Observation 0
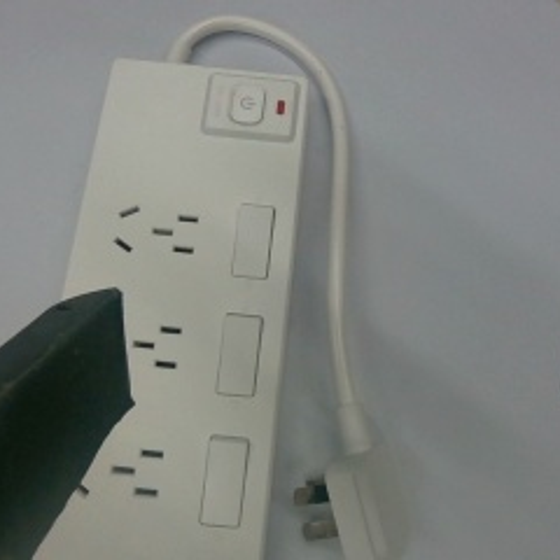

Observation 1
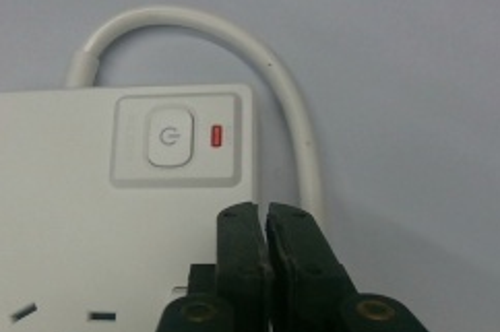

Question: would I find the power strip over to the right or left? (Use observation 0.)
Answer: left

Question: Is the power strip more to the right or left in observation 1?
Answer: left

